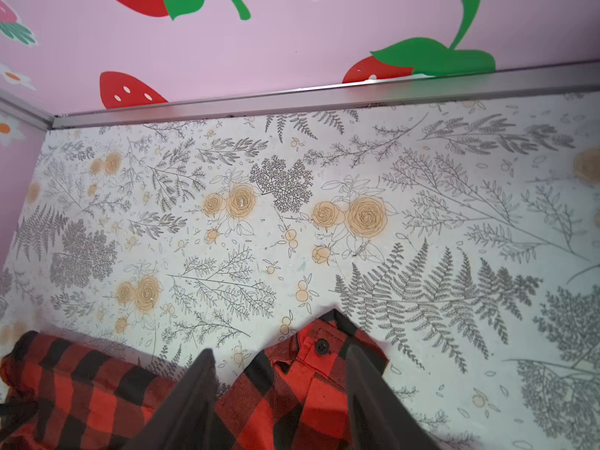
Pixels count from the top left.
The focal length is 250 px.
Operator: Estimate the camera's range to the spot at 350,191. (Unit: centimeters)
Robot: 26.8 cm
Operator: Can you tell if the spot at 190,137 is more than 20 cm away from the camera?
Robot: Yes
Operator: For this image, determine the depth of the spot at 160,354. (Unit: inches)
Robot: 11.7 in
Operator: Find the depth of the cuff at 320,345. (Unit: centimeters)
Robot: 23.3 cm
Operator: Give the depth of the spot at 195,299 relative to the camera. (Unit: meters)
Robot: 0.298 m
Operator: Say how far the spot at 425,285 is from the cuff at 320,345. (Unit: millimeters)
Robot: 106 mm
